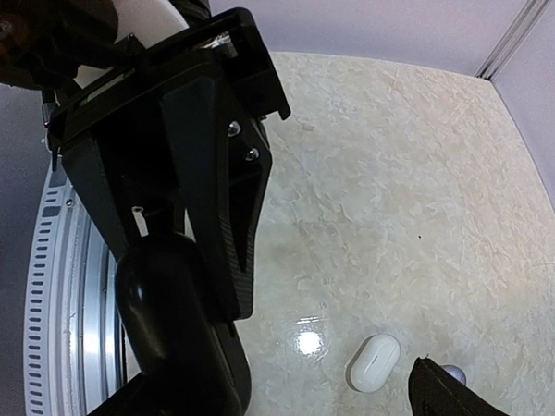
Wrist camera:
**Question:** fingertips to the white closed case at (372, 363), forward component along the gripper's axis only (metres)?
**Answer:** Roughly 0.142 m ahead of the tips.

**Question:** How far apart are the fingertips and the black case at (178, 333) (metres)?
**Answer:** The fingertips are 0.041 m from the black case at (178, 333).

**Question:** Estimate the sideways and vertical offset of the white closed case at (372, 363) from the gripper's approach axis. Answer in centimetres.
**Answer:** The sideways and vertical offset from the gripper's axis to the white closed case at (372, 363) is 8.7 cm to the right and 16.8 cm down.

